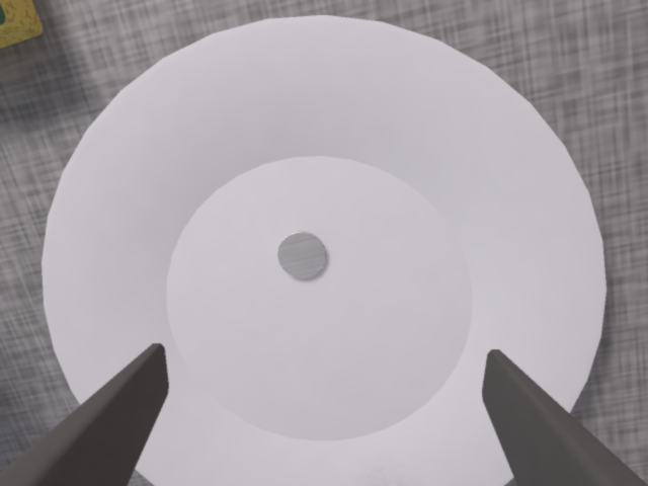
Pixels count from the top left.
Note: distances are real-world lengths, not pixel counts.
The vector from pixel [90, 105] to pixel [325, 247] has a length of 127 mm.
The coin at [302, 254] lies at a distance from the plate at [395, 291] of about 49 mm.
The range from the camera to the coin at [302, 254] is 216 mm.
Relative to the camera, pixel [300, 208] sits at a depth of 212 mm.
